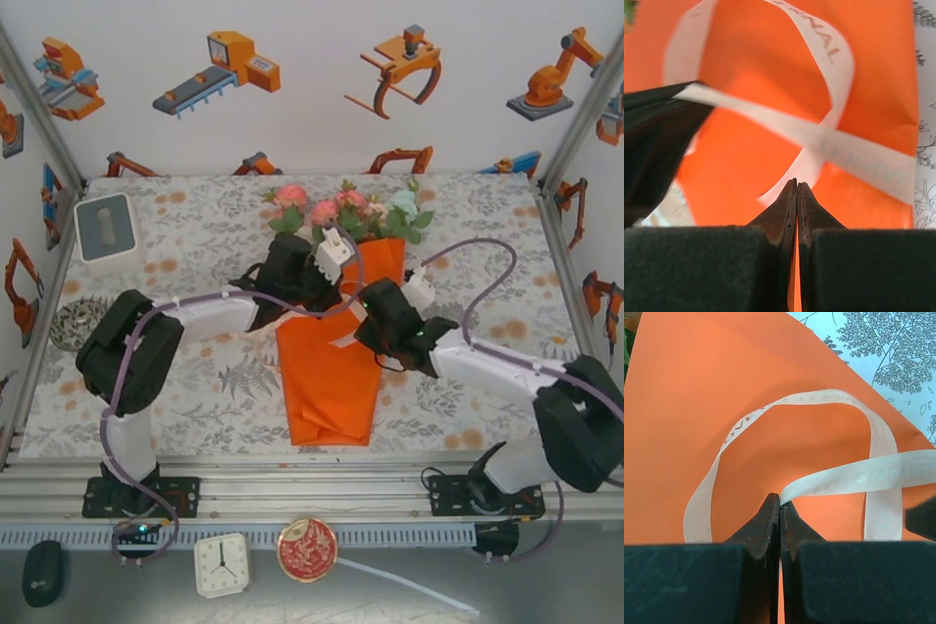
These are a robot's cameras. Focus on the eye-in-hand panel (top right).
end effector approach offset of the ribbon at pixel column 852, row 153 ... 1 cm.
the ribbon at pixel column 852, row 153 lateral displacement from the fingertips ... Right by 3 cm.
